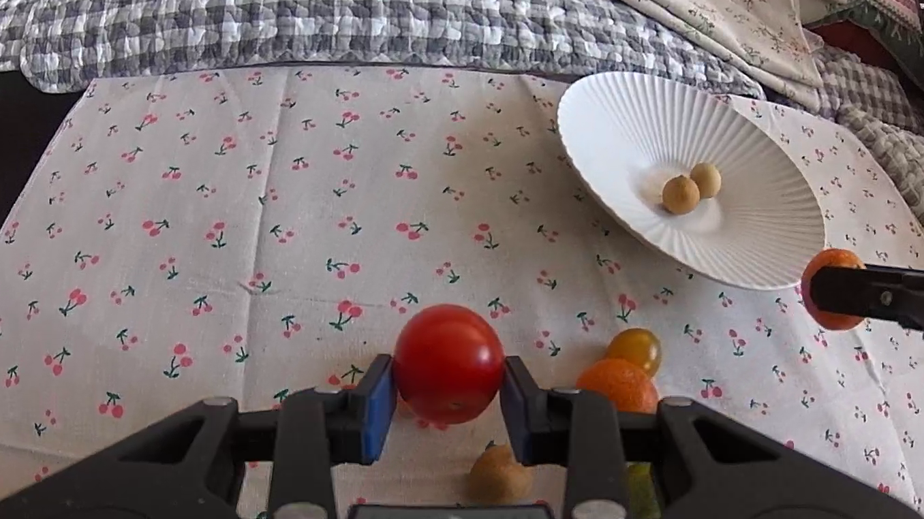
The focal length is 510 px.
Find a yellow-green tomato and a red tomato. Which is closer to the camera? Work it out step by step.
Yellow-green tomato: at (635, 349), depth ~ 23.3 cm
Red tomato: at (450, 364), depth ~ 13.6 cm
Depths: 13.6 < 23.3
Closer to the camera: red tomato
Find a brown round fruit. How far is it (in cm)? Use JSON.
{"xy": [501, 481], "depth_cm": 18.8}
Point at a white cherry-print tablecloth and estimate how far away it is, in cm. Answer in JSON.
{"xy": [252, 212], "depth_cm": 28.3}
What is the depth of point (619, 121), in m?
0.361
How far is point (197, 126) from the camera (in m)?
0.325
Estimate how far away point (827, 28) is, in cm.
56.6
